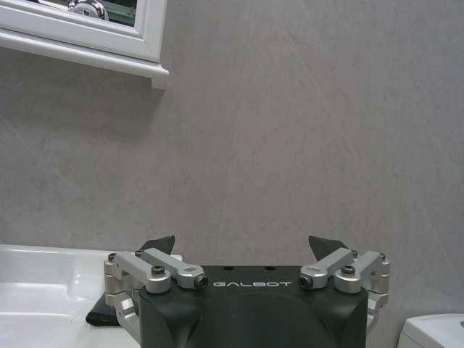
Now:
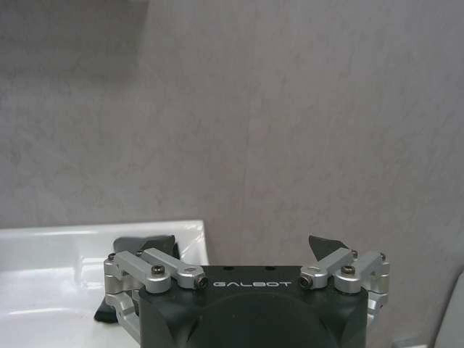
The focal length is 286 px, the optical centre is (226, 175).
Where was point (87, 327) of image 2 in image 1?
[75, 330]
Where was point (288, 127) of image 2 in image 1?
[256, 187]
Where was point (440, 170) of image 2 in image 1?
[376, 233]
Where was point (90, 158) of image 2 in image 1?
[100, 193]
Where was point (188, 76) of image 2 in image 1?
[184, 141]
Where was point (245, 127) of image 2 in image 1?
[223, 183]
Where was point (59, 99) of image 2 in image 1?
[87, 147]
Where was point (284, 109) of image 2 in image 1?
[254, 173]
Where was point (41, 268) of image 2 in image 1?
[38, 283]
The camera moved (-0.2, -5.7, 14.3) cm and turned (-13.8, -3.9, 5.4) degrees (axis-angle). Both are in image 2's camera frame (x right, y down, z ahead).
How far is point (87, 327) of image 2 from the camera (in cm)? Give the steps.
In image 1: (75, 330)
Lens distortion: small
Without the rotation = (75, 330) rotated by (13.8, 3.9, -5.4) degrees = (122, 257)
Parallax in y = 257 − 327 = -70 px
Pixels from centre = 257 − 175 = 82 px
Depth = (focal length × move down − pixels from centre × move ahead) / parallax = (286 × (-5.7) − 82 × 14.3) / (-70) = (-1630.2 − 1172.6) / (-70) = -2802.8 / (-70) = 40.0 cm
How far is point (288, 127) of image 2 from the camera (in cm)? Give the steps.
In image 1: (256, 187)
Lens distortion: small
Without the rotation = (256, 187) rotated by (13.8, 3.9, -5.4) degrees = (274, 113)
Parallax in x = 274 − 288 = -14 px
Pixels from centre = 274 − 226 = 48 px
Depth = (focal length × move right − pixels from centre × move ahead) / parallax = (286 × (-0.2) − 48 × 14.3) / (-14) = (-57.2 − 686.4) / (-14) = -743.6 / (-14) = 53.1 cm
